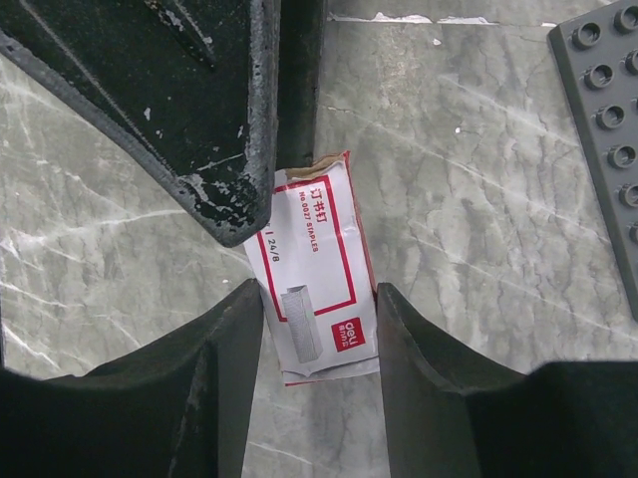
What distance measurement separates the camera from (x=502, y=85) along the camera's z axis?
0.173m

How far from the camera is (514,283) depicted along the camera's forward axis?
18.3cm

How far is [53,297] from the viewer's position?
0.204 m

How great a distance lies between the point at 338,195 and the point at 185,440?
83 millimetres

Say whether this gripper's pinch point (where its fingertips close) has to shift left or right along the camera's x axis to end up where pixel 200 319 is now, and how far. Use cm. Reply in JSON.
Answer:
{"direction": "left", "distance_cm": 2.9}

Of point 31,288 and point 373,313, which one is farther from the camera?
point 31,288

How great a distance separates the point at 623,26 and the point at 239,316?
0.564ft

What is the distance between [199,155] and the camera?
0.082 m

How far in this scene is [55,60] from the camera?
73 millimetres

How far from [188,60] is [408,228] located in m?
0.128

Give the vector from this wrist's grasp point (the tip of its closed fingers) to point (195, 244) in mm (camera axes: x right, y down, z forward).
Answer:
(-54, -16, 44)

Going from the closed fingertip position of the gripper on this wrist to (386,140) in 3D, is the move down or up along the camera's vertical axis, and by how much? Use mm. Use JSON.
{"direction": "up", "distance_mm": 59}

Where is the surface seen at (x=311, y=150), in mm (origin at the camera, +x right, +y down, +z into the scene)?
(-2, -28, 135)

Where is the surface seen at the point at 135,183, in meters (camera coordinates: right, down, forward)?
(-0.081, -0.024, 0.193)

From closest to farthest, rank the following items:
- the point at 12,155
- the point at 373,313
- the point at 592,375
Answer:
the point at 592,375 < the point at 373,313 < the point at 12,155

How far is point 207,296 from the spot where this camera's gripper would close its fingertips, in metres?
0.069

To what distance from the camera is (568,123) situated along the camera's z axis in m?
0.172

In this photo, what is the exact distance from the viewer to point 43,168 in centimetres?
19.5

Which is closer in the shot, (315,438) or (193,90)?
(193,90)

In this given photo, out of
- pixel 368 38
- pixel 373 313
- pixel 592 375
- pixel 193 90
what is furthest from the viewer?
pixel 368 38

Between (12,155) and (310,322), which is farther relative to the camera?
(12,155)

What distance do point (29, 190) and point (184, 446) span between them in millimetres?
176

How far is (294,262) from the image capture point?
136 millimetres

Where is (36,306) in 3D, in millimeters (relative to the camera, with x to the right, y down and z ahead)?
(-131, 31, 205)

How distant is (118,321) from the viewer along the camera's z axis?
20.2 centimetres

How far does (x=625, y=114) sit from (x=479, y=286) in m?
0.087

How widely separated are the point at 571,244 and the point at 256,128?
15.7 centimetres
